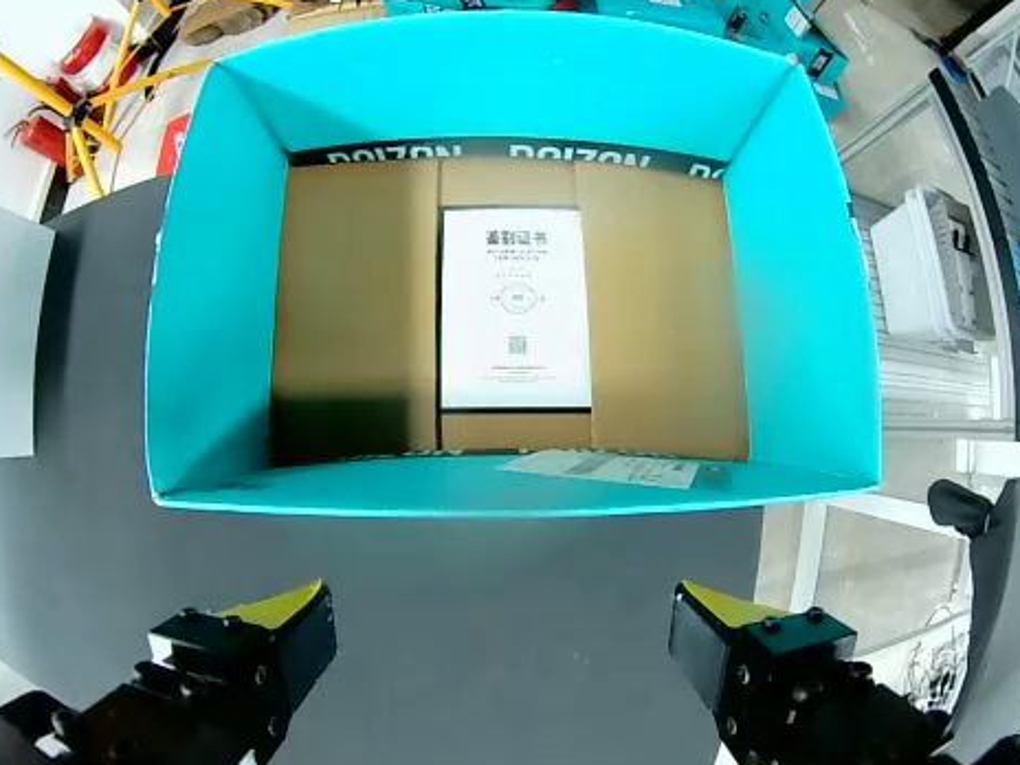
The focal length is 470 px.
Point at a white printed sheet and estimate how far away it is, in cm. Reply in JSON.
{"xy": [517, 304], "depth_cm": 34.8}
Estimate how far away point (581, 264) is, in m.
0.347
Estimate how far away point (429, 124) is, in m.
0.296
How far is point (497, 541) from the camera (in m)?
0.350
